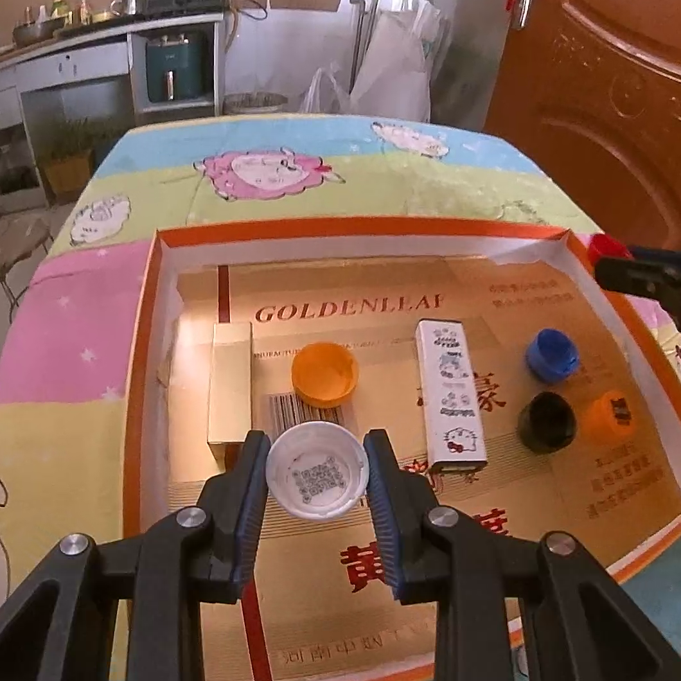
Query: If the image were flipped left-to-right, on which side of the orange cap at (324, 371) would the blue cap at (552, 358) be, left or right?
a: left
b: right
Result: a
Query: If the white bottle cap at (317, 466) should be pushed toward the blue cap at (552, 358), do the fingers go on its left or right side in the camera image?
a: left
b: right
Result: a
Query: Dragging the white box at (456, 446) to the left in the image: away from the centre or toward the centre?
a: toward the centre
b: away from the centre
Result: a
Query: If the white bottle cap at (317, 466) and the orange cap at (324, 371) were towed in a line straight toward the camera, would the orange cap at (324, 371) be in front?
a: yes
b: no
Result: b
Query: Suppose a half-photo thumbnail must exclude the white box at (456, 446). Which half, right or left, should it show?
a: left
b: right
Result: a
